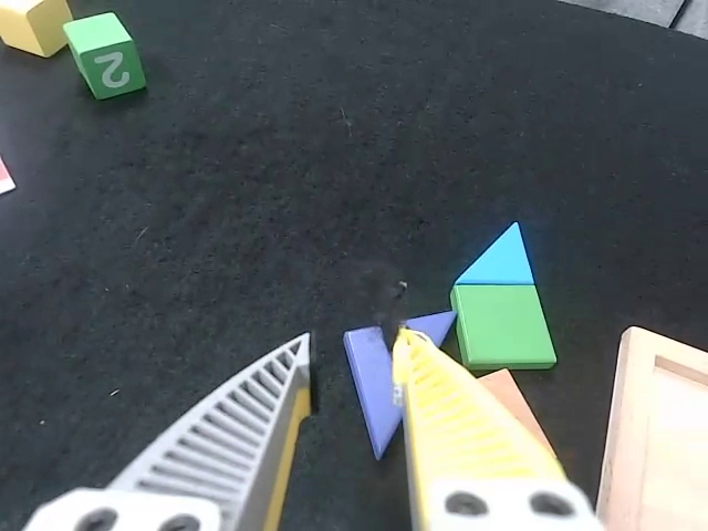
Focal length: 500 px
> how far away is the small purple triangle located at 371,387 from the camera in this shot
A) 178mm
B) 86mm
A
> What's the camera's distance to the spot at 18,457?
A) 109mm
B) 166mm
B
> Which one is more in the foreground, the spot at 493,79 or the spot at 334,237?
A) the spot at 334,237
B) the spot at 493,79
A
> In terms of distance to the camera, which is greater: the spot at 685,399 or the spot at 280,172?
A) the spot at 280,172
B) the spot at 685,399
A
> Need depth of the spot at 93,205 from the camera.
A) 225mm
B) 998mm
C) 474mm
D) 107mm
A
